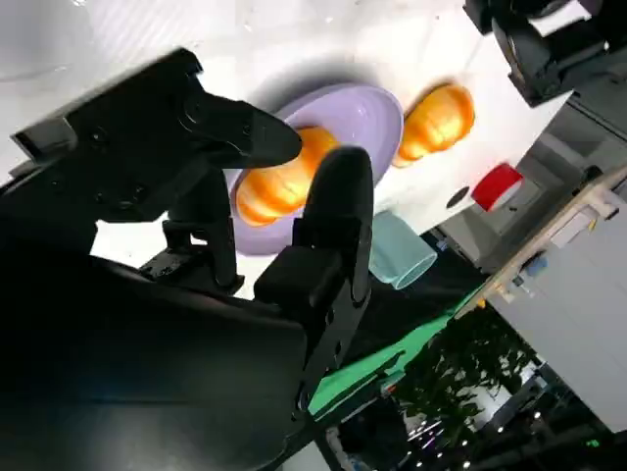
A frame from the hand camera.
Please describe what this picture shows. A black robotic gripper is positioned over a bread roll on a purple plate, with another roll, a pale blue-green cup and a red object nearby on a white table.
Estimate the distance from the camera to pixel (454, 424). 4.17 m
From the plate @ (377, 114), how far is pixel (466, 356)? 4.01 m
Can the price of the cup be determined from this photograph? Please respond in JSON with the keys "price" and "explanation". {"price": null, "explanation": "The price of the cup cannot be determined from the photograph."}
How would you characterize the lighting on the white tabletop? Bright and somewhat overexposed
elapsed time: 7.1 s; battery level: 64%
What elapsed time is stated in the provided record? The stated elapsed time is 7.1 s.
Estimate the distance from the camera to the plate @ (377, 114). 0.34 m
